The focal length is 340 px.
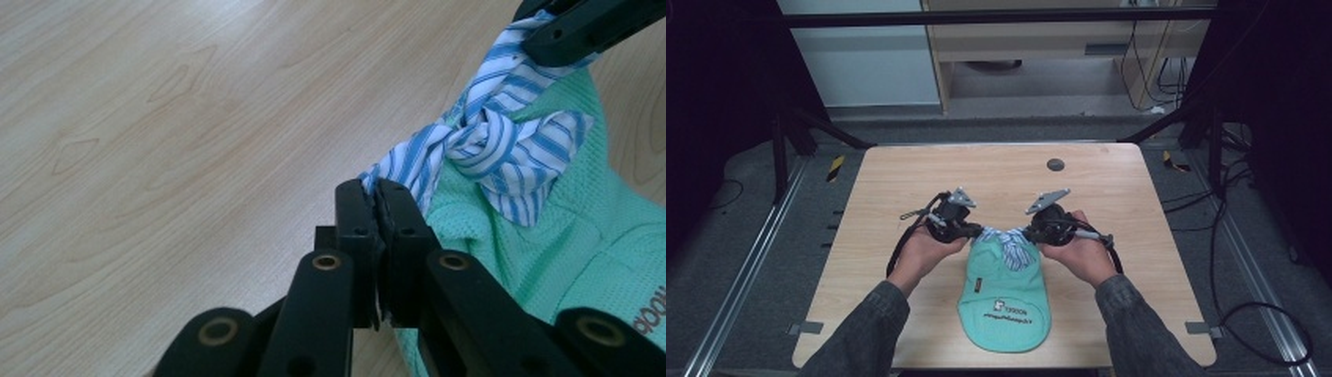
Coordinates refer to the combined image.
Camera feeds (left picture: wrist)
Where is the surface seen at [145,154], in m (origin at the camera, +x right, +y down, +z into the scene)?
(-0.114, -0.021, 0.205)

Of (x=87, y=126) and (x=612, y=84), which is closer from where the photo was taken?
(x=87, y=126)

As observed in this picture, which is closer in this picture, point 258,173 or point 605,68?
point 258,173

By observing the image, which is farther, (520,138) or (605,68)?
(605,68)

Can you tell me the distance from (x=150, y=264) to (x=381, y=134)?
0.500ft

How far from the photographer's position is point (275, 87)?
227 millimetres

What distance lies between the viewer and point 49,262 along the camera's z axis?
181 millimetres

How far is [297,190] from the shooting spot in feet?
0.66

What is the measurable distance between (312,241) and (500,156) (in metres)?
0.11

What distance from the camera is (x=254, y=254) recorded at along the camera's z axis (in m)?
0.19

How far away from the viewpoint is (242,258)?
184 mm

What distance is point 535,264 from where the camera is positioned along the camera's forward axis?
181 millimetres

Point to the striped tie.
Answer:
[490,145]

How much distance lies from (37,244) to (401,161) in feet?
0.67

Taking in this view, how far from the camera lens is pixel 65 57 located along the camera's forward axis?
0.23 m

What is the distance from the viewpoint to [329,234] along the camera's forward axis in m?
0.09

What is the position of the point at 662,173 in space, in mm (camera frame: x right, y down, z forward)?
(204, -9, 210)

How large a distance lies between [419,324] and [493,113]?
0.08 meters
